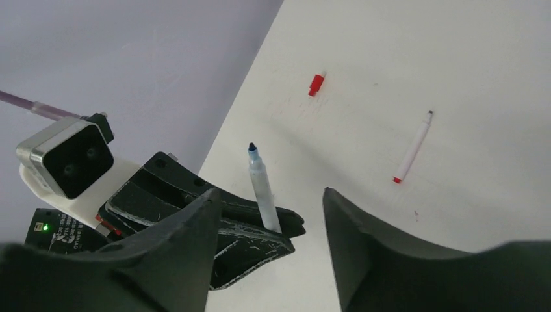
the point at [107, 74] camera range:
22.8 in
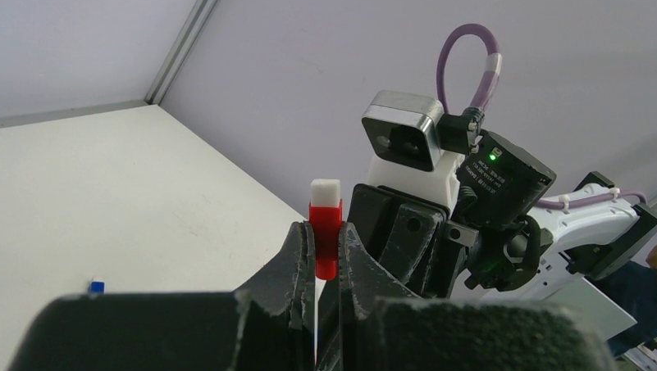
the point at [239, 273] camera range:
21.8 in
